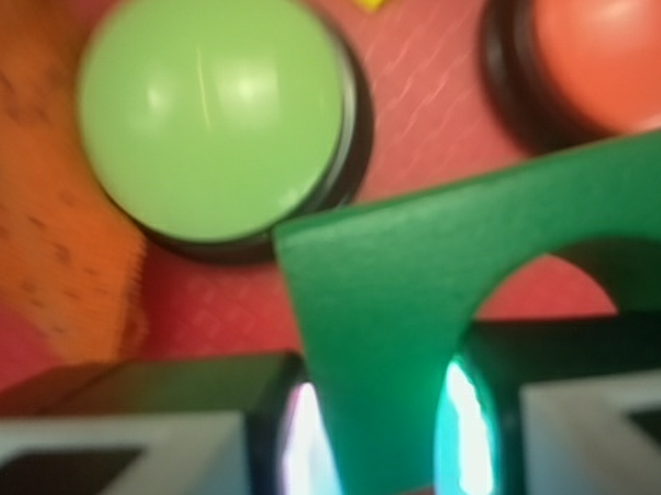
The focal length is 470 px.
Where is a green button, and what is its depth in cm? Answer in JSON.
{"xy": [210, 100], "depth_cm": 11.6}
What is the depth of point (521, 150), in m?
0.155
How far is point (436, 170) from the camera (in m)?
0.153
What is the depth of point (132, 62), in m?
0.116
